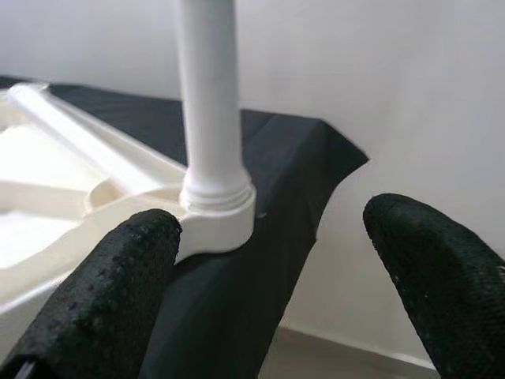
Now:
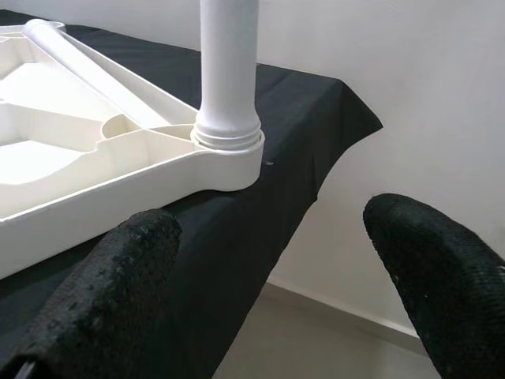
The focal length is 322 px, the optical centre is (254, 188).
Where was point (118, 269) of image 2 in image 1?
on the gripper
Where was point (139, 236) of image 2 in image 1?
on the gripper
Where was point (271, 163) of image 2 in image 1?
[264, 213]
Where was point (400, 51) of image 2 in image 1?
[378, 86]
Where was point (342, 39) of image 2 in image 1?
[321, 79]
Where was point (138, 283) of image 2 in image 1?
on the gripper
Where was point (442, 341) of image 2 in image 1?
on the gripper
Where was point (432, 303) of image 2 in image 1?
on the gripper
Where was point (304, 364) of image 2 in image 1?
out of view
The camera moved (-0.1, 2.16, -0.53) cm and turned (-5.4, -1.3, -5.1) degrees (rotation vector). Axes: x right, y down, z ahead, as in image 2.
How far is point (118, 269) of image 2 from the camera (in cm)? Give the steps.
Same point in image 1: it moves with the camera, so can't triangulate
Depth ~ 6.6 cm
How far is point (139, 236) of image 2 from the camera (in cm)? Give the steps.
Same point in image 1: it moves with the camera, so can't triangulate
Depth ~ 7.7 cm
